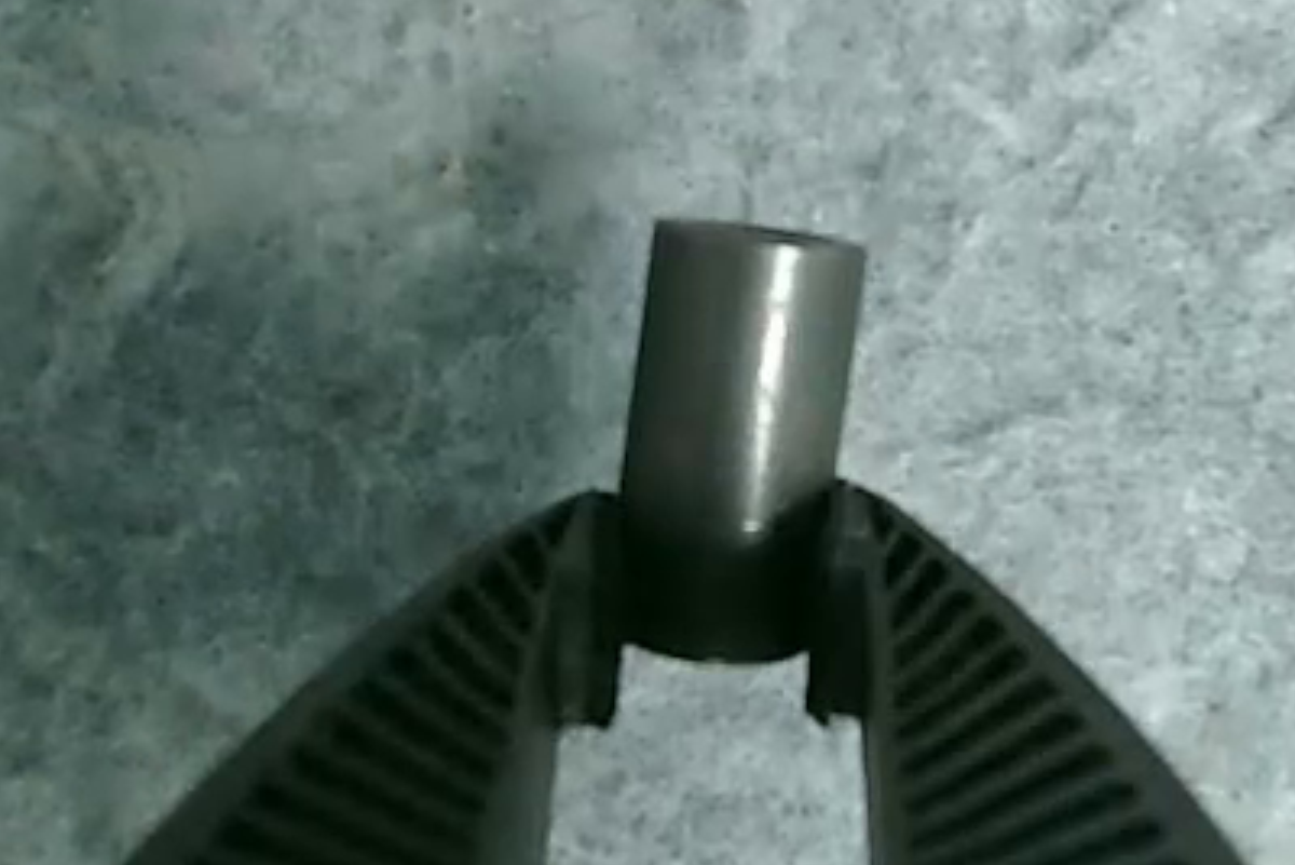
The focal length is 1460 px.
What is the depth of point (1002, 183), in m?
0.186
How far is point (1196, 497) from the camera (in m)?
0.177
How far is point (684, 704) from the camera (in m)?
0.160
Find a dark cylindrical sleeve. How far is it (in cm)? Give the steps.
Position in the image: (755, 354)
Opposite edges: (704, 658), (762, 228)
Apparent size = √((762 − 704)² + (658 − 228)²) = 434 px
True size ≈ 3.7 cm
Distance from the camera = focal length × true size ÷ apparent size = 1460 × 3.7 ÷ 434 = 12.4 cm
